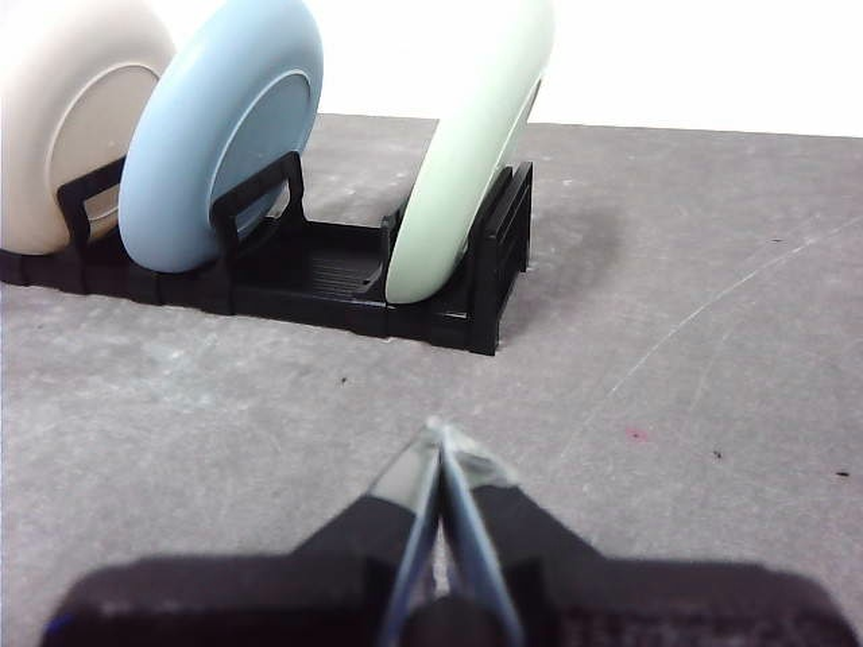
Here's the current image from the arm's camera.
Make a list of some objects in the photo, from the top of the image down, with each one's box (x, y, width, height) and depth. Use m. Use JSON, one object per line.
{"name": "blue plate", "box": [119, 0, 203, 272], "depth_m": 0.332}
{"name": "light green plate", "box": [386, 0, 168, 303], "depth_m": 0.275}
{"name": "beige plate", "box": [0, 0, 174, 255], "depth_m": 0.372}
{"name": "black plastic dish rack", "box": [0, 152, 533, 204], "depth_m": 0.451}

